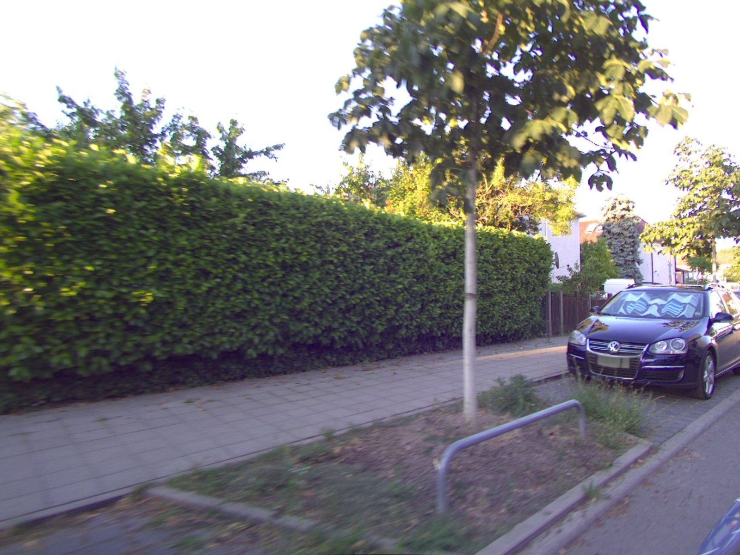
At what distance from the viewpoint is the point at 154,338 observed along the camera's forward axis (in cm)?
539

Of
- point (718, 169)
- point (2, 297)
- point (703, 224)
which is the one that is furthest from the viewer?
point (703, 224)

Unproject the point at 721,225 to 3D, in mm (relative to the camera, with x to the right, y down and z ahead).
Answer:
(7661, -1103, 9787)

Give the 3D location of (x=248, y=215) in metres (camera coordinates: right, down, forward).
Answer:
(-1.61, -0.80, 6.15)

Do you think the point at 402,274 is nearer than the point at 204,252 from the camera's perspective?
No

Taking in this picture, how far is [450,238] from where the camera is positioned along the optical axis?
881 cm

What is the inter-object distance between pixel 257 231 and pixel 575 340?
465cm

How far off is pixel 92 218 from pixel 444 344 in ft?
21.6

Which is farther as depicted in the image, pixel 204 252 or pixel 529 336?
pixel 529 336

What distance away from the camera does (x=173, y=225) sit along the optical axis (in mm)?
5423

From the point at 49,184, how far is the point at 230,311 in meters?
2.34

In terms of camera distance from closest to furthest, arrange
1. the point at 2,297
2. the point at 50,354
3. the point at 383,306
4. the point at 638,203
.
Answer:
1. the point at 2,297
2. the point at 50,354
3. the point at 383,306
4. the point at 638,203

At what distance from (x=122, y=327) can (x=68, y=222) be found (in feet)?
3.99

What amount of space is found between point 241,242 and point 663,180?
33.2 feet

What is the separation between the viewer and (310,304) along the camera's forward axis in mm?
6804

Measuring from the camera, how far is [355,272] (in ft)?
23.7

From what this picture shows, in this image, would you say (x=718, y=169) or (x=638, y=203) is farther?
(x=638, y=203)

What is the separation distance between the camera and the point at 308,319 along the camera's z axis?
22.8 ft

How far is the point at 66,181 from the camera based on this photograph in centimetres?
483

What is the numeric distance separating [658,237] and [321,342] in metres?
9.21

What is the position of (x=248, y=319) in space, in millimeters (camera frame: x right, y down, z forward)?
(-1614, 535, 6133)

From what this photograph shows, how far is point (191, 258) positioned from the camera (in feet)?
18.3

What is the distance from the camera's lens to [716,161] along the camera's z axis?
10542 millimetres
